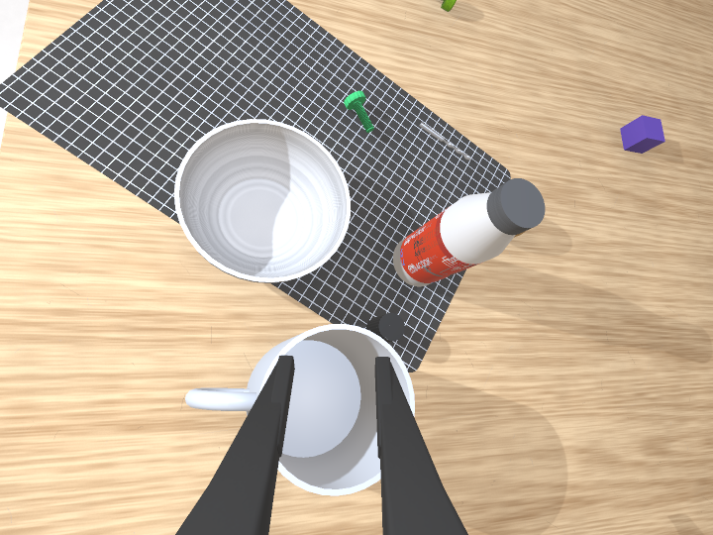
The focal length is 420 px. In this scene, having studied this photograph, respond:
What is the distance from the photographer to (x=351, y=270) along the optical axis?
0.343 meters

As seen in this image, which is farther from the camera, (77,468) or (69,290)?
(69,290)

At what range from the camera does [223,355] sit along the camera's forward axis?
0.982 feet

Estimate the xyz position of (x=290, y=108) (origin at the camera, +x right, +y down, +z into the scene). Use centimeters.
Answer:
(-5.6, -13.6, 36.0)

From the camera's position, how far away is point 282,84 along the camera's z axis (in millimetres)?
363

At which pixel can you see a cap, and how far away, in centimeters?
[387, 326], 31.0 centimeters

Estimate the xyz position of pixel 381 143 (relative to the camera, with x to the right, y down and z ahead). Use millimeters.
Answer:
(23, -112, 381)

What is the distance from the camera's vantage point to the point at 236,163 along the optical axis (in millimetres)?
319

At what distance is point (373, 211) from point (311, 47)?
0.531 feet

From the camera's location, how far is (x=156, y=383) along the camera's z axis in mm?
282

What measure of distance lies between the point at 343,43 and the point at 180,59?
146mm

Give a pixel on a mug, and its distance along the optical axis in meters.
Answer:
(323, 406), 0.308 meters

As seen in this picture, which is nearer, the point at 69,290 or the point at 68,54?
the point at 69,290

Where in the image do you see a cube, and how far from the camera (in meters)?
(642, 134), 0.460 meters

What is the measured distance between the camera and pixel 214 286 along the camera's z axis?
308mm

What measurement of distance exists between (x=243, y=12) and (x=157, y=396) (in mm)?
321

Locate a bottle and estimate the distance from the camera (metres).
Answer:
(468, 233), 0.260 metres

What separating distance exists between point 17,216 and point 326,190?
20.8cm

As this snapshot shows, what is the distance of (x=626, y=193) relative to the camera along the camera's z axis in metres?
0.466

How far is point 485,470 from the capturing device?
34.0 centimetres

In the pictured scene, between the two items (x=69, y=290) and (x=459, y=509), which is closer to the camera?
(x=69, y=290)

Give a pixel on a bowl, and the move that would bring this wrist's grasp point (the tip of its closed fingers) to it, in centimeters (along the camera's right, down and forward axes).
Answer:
(261, 200), offset (-6.6, -8.4, 18.7)

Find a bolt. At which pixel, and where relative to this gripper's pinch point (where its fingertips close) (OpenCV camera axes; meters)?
[357,106], offset (0.009, -0.172, 0.225)
